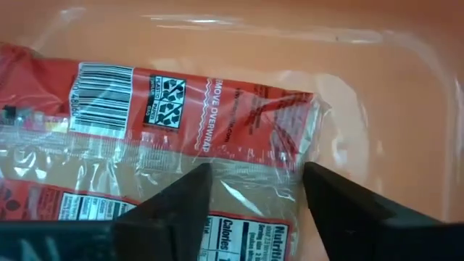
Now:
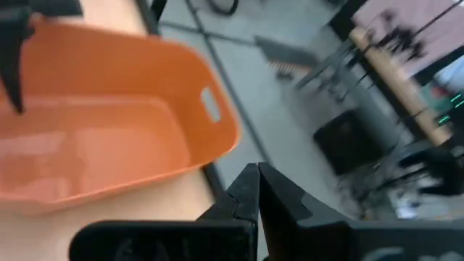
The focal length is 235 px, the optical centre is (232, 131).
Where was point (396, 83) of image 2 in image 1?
out of view
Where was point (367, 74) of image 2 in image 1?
out of view
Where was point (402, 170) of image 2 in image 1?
out of view
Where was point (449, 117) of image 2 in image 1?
out of view
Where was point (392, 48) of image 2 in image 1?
out of view
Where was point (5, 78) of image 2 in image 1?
moved
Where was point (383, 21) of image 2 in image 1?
out of view
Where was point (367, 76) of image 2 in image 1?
out of view
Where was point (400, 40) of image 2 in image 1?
out of view
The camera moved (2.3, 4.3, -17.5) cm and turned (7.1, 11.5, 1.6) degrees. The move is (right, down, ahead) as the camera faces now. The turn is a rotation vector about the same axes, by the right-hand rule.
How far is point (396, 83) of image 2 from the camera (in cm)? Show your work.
Same point in image 1: out of view, so can't triangulate
Depth ≈ 203.0 cm
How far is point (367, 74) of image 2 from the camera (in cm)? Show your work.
Same point in image 1: out of view, so can't triangulate
Depth ≈ 242.9 cm
